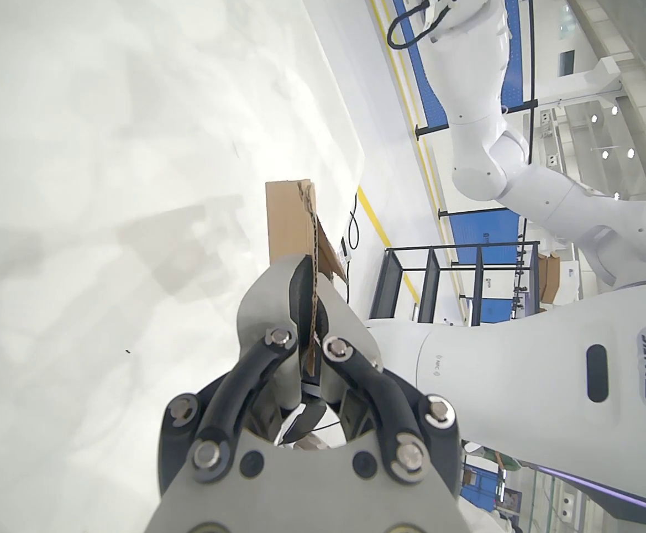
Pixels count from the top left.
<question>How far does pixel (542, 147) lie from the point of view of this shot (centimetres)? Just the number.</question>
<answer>400.8</answer>
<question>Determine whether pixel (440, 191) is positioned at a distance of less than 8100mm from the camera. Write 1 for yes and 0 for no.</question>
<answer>1</answer>
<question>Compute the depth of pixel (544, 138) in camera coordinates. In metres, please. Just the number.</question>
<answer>3.961</answer>
